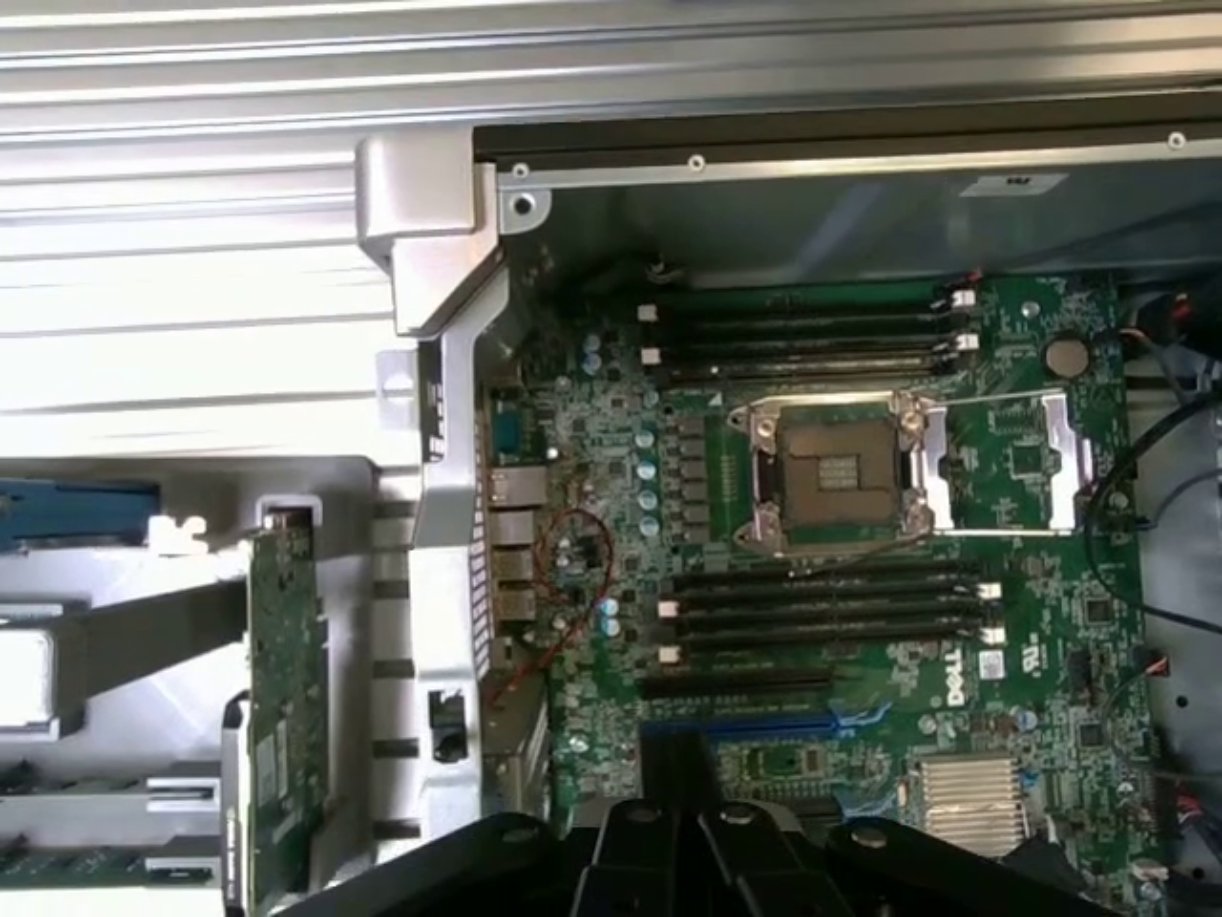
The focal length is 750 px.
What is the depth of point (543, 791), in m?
0.32
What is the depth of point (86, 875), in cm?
34.6
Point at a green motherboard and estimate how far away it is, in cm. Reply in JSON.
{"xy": [948, 667], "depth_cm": 35.8}
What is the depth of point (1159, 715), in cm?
35.8
